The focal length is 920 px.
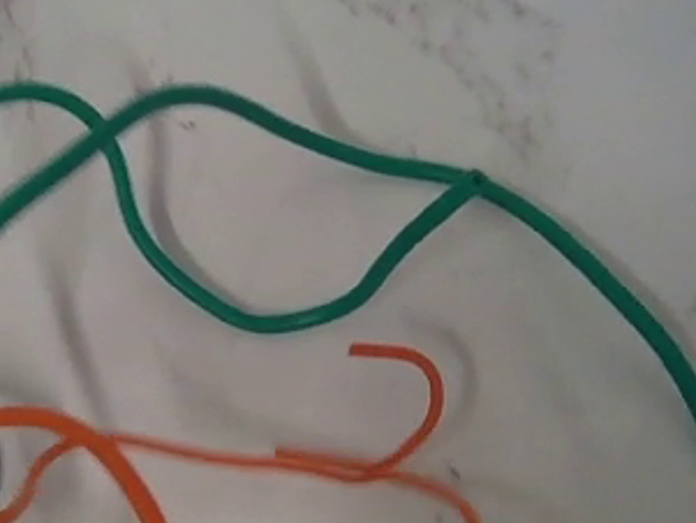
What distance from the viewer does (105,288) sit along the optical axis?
15.6 cm

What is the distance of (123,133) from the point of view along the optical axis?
16.4cm

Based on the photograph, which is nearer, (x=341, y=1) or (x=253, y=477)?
(x=253, y=477)

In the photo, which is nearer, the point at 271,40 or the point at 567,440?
the point at 567,440

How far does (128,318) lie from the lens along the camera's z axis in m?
0.154

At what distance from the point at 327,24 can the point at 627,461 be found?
0.088 m

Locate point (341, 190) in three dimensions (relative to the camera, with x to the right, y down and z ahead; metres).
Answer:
(-0.002, -0.012, 0.158)

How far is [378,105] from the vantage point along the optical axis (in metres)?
0.162

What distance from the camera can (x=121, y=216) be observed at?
16.0cm

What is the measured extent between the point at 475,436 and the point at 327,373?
0.025 meters

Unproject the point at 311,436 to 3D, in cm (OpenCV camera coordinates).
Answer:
(-0.6, 2.8, 14.6)

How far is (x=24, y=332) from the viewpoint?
0.155 meters

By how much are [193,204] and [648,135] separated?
0.075 meters

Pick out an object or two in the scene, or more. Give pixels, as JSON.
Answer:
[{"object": "green cable", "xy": [248, 320]}]

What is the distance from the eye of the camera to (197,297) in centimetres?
15.2

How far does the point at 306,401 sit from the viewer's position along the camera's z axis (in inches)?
5.83

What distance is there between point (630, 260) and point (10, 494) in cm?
10.8
